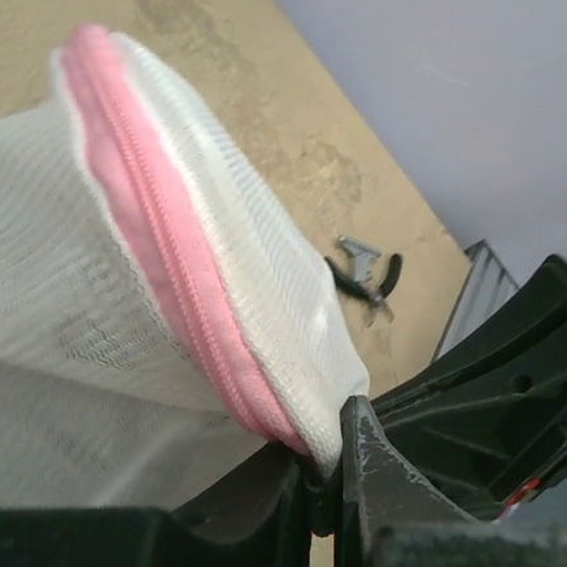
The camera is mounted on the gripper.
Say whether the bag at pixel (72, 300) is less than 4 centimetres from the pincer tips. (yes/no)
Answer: no
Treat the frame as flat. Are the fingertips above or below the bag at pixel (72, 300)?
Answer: below
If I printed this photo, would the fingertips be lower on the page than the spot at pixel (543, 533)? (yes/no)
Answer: no
